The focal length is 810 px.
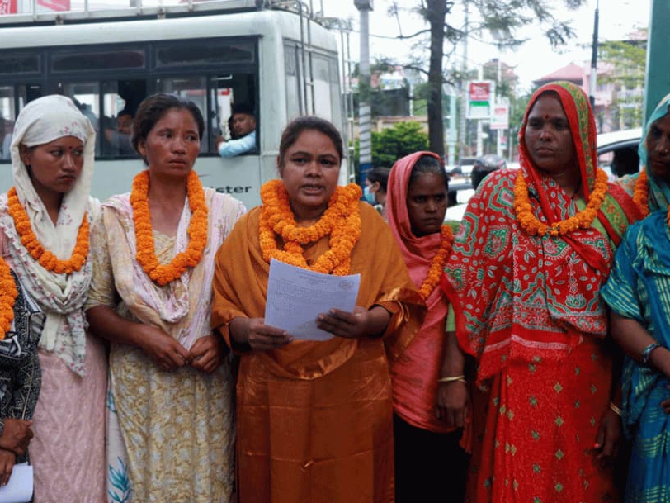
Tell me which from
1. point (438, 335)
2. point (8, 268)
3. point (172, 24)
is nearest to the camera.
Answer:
point (8, 268)

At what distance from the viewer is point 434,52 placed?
14173 millimetres

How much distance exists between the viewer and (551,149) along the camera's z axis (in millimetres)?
2984

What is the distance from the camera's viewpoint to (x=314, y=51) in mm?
10373

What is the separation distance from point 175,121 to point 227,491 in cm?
139

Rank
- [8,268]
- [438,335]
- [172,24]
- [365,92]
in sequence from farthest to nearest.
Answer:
1. [365,92]
2. [172,24]
3. [438,335]
4. [8,268]

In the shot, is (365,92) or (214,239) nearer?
(214,239)

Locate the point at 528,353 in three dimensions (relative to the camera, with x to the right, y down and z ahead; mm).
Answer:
(697, 366, 2944)

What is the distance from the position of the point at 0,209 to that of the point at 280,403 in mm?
1211

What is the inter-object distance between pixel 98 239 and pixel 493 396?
1584 millimetres

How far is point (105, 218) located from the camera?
3.00m

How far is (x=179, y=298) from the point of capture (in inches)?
116

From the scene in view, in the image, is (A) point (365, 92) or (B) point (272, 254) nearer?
(B) point (272, 254)

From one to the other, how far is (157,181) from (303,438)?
1104 mm

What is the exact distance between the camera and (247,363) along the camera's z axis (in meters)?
2.93

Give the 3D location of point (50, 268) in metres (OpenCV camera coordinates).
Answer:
(-0.99, 0.06, 2.83)

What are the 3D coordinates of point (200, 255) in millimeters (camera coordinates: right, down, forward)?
(-487, 15, 2955)

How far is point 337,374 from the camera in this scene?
114 inches

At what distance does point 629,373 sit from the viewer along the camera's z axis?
115 inches

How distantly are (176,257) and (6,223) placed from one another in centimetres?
60

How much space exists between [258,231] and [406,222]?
2.22 feet

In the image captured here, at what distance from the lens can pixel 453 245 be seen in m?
3.17
